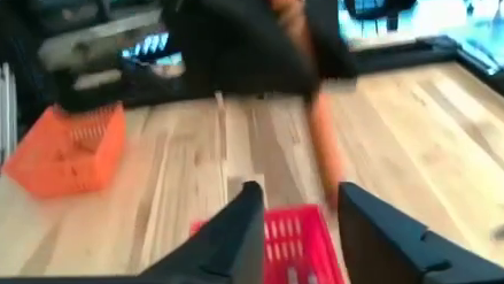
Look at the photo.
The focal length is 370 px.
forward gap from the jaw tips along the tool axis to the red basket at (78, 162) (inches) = 11.3
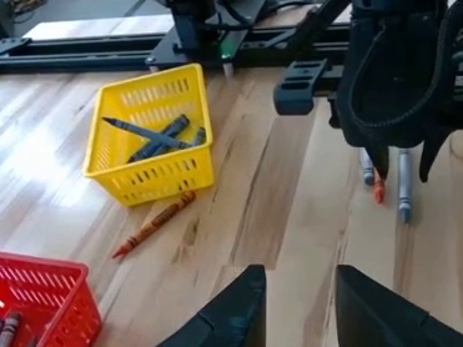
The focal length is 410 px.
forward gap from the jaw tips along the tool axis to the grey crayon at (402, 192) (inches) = 8.9
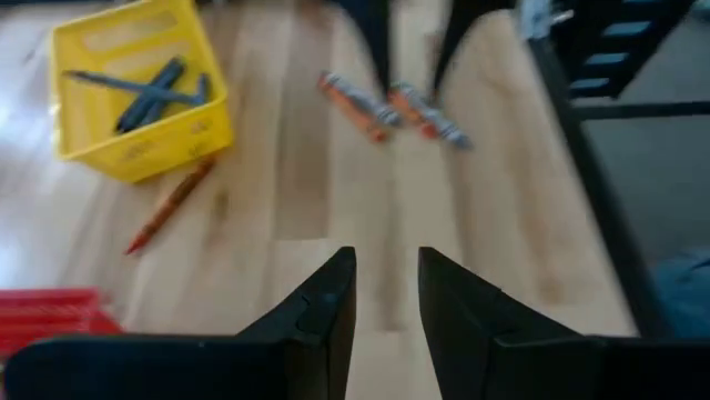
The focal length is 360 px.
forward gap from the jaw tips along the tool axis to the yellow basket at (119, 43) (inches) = 9.8
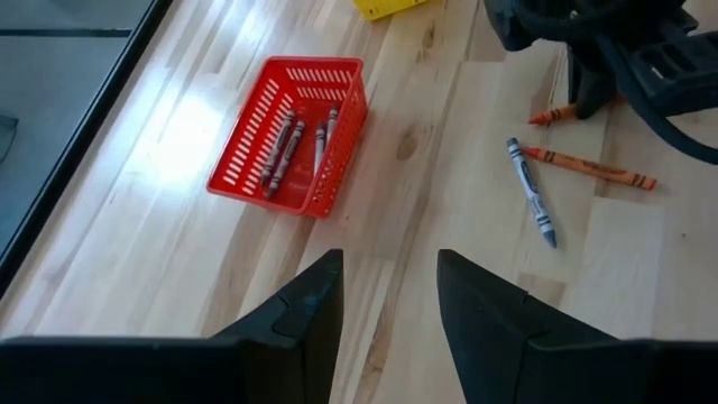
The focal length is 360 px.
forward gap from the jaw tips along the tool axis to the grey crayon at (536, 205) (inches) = 6.4
